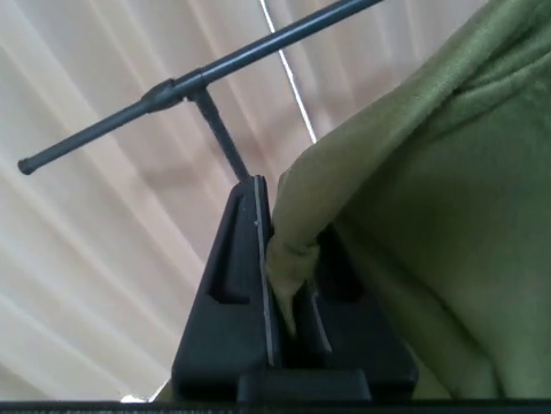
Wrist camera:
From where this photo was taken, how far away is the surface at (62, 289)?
About 91.9 cm from the camera.
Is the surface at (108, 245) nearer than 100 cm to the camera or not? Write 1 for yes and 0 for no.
1
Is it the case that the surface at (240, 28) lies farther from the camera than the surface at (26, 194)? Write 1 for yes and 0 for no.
0
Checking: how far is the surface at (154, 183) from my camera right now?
That's 77.3 cm.
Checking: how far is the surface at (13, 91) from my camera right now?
62.5 cm from the camera.
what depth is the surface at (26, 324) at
Its depth is about 97.9 cm.
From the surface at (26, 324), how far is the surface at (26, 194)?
The distance is about 45.3 cm.
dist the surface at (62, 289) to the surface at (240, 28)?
Close to 77.3 cm.
